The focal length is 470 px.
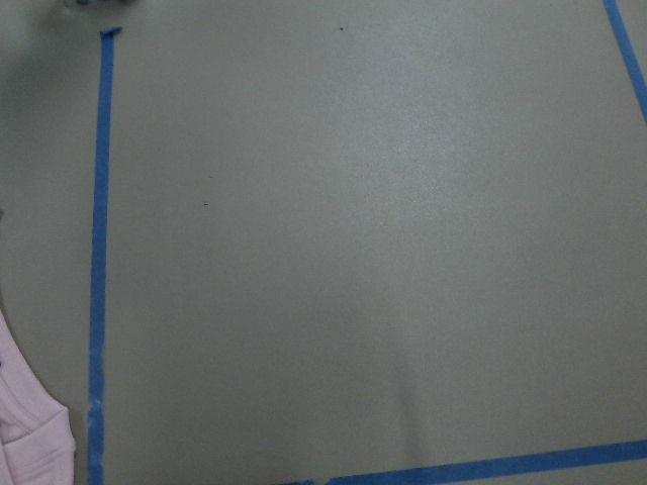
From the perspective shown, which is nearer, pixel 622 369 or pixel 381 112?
pixel 622 369

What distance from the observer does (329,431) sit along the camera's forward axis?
0.28 m

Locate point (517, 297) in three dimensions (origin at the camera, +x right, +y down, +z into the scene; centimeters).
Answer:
(12.4, 3.7, 30.1)

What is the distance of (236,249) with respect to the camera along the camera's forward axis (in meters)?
0.32

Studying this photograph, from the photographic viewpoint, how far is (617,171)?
32.7 centimetres

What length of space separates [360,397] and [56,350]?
196mm

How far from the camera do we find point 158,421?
0.28m

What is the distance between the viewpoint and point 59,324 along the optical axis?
30.4 cm

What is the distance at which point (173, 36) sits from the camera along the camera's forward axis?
1.223 ft

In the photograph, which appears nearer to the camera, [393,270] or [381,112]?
[393,270]

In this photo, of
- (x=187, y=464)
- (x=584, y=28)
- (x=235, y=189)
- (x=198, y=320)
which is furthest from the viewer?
(x=584, y=28)

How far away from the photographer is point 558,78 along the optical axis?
0.35 metres

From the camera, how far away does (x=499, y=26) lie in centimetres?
36.7

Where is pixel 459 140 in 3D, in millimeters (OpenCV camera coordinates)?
(97, -72, 337)

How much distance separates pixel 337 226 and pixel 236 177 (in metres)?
0.08

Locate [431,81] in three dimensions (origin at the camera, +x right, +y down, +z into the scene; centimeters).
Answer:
(8.0, -12.1, 35.3)

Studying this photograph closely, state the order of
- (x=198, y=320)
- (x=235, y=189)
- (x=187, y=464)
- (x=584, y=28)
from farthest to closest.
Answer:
(x=584, y=28)
(x=235, y=189)
(x=198, y=320)
(x=187, y=464)

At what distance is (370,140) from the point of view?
33.9 centimetres

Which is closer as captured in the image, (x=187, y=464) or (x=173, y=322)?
(x=187, y=464)

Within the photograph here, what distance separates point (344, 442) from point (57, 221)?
244mm

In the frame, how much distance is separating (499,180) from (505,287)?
0.251ft

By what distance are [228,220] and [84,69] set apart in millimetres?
177

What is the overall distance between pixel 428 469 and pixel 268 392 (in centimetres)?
10.4
